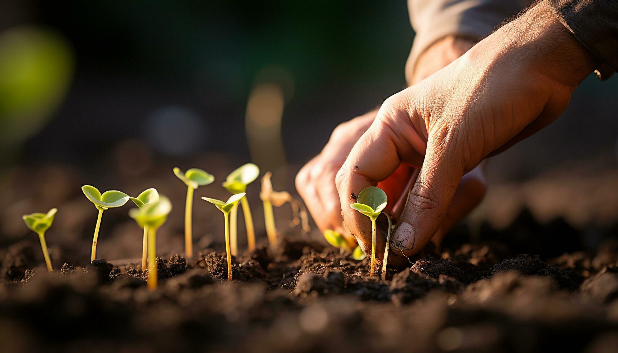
**Camera-to-pair of cotyledon leaves seen at (225, 204) range? Roughly is fine. Don't use digits.**
Twenty-seven centimetres

**Which is largest, the pair of cotyledon leaves seen at (225, 204) or the green sprout seen at (152, 222)?**
The green sprout

